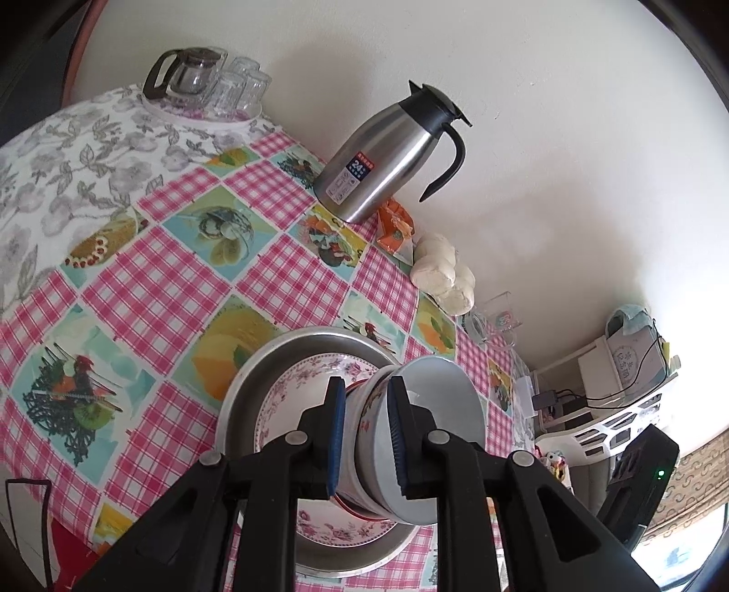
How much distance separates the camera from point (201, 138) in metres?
0.34

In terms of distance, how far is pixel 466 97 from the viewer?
398 mm

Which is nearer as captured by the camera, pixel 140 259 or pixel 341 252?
pixel 140 259

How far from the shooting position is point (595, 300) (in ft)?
1.97

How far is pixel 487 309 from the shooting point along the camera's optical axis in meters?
0.56

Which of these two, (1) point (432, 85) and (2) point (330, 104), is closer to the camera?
(1) point (432, 85)

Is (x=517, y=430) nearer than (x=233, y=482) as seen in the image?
No

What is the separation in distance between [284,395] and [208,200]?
0.27 m

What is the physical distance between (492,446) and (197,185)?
661mm

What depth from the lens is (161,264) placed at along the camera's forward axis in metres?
0.23

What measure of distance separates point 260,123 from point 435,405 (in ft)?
1.96

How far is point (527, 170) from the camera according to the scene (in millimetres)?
460

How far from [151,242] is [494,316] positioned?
0.61m

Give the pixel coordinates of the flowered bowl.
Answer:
(368, 411)

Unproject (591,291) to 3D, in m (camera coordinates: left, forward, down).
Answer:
(-0.638, 0.587, -0.060)

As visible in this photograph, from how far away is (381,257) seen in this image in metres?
0.49

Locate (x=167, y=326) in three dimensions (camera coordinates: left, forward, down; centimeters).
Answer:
(18.3, 21.5, 1.3)

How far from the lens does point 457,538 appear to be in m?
0.04
